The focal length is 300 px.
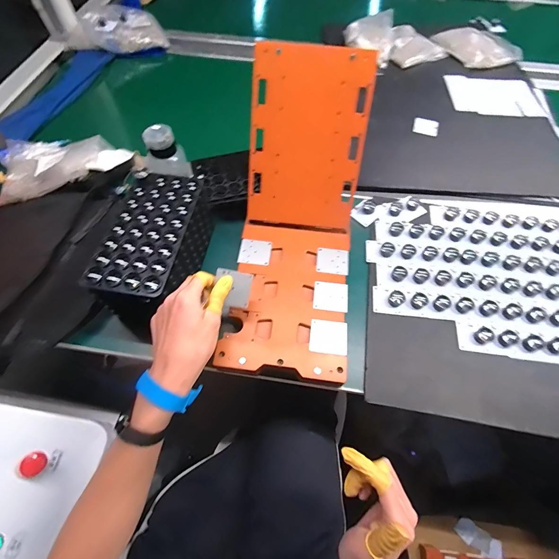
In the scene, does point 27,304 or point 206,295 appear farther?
point 27,304

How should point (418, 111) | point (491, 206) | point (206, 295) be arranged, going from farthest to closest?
point (418, 111) > point (491, 206) > point (206, 295)

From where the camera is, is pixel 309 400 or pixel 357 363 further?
pixel 309 400

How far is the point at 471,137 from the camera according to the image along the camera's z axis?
0.624m

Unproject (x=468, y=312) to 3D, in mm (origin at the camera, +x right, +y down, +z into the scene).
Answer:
(279, 49, 448)

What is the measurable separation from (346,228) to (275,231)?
0.113m

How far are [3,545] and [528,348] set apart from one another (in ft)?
2.425

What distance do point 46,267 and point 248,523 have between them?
482 millimetres

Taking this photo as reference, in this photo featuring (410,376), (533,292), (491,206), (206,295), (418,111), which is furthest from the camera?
(418,111)

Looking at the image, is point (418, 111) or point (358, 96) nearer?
point (358, 96)

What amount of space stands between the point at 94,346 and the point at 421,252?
51.8 cm

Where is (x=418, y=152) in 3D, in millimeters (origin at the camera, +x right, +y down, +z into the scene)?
(282, -258, 614)

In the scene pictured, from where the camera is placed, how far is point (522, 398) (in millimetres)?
398

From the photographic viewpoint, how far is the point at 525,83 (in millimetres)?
703

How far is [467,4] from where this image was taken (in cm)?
102.9

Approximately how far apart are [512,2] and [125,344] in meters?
1.520

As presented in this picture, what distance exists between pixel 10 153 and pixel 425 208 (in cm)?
77.3

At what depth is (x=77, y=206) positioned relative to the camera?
495 mm

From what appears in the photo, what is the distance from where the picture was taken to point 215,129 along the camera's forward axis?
3.456 feet

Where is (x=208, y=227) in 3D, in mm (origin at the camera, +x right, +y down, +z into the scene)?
(-118, -87, 506)

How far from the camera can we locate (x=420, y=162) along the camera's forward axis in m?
0.604

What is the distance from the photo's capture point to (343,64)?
15.57 inches

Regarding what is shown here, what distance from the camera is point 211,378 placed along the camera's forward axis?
1.004m
